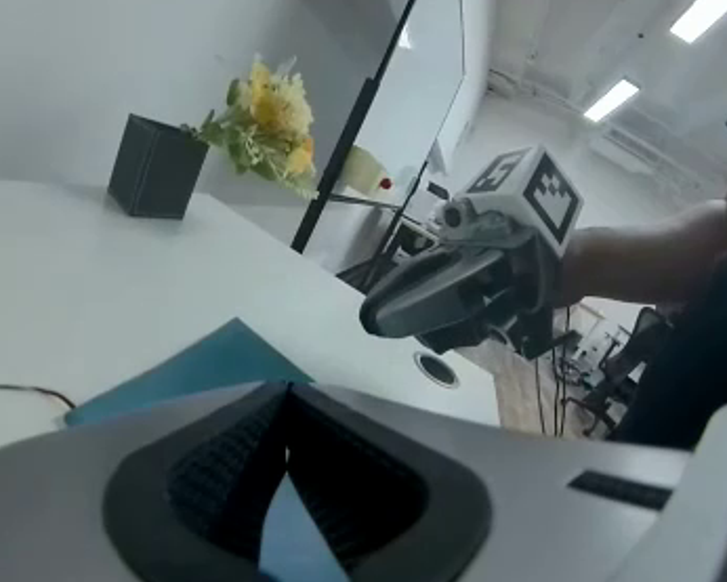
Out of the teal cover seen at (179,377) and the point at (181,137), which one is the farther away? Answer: the point at (181,137)
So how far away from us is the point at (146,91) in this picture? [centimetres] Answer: 44.6 centimetres
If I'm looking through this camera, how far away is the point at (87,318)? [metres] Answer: 0.175 metres
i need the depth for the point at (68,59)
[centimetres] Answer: 27.7 centimetres
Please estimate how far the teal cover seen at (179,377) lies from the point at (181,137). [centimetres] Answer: 30.0 centimetres
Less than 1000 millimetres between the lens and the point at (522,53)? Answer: no
